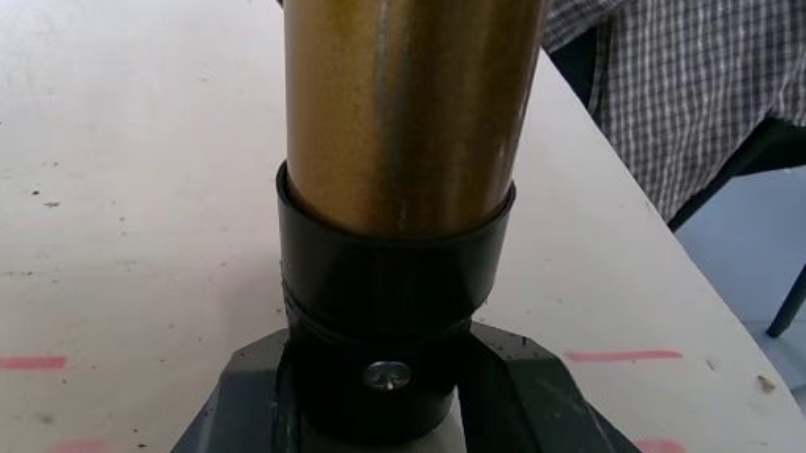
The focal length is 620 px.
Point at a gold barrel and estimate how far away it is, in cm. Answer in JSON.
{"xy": [417, 0], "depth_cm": 5.7}
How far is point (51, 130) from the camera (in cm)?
15.6
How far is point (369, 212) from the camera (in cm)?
6.9
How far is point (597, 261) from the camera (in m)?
0.144
